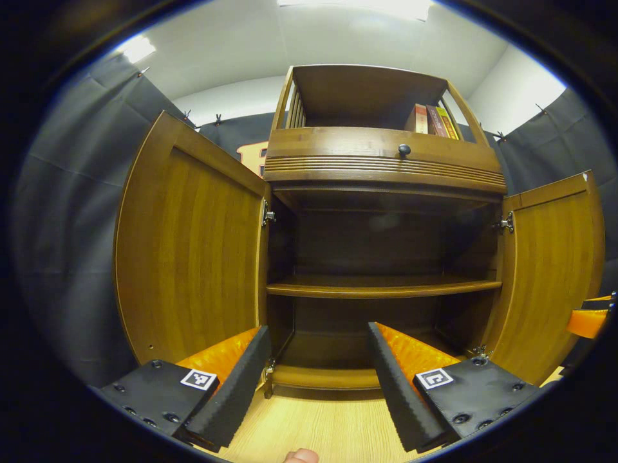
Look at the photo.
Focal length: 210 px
Question: I'm wondering how far the shoe cabinet located at (382,161) is from the point at (336,90). (in cm) A rough figure will do.
Answer: 55 cm

Question: Range to the shoe cabinet located at (382,161)? (in cm) A rough figure will do.
Answer: 37 cm

Question: How much more remote from the camera is the point at (304,313) than the point at (203,271)? (in cm) A rough figure will do.
Answer: 46 cm

Question: Depth comparison between the point at (465,332) and the point at (336,90): which is farther?
Answer: The point at (336,90)

Question: camera to the point at (291,119) distance pls
(in cm) A rough figure will do.
Answer: 58 cm

Question: depth check: the point at (459,215) beyond the point at (404,364)? Return a boolean.
Answer: True

Question: How far does the point at (203,271) sit from the point at (404,364)? (in cm) A rough figure will do.
Answer: 23 cm

